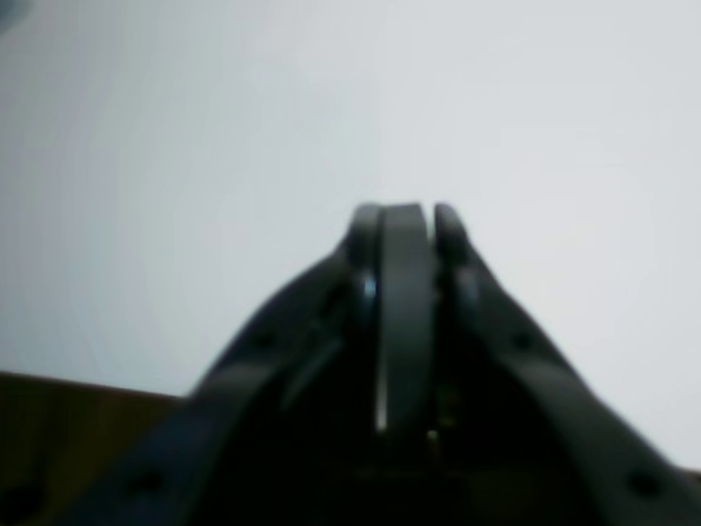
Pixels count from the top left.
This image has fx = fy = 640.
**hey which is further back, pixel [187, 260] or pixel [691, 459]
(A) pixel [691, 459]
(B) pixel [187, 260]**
B

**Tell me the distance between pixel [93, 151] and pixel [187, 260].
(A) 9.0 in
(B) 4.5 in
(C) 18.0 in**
B

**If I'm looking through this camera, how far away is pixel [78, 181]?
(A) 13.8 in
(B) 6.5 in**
A

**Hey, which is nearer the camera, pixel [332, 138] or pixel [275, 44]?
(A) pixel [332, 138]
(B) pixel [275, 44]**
A

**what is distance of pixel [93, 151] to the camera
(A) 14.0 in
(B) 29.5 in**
A

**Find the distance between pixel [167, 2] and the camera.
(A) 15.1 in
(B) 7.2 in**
A

